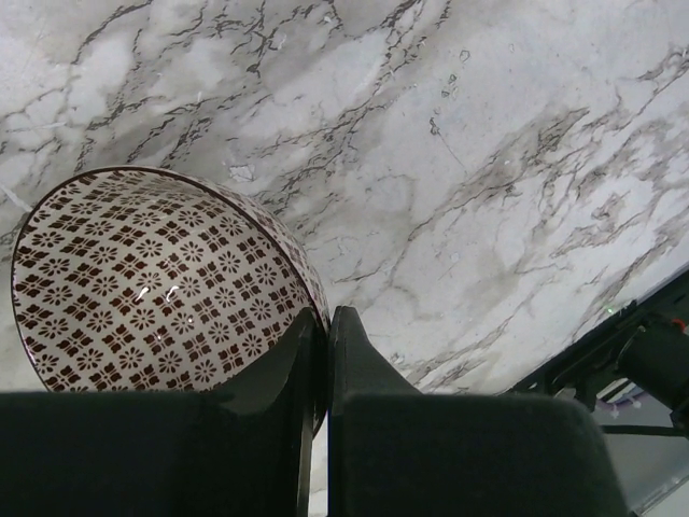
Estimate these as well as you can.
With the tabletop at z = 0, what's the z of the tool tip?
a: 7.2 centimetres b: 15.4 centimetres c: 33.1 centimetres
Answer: a
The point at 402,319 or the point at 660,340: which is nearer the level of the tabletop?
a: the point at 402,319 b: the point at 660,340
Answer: a
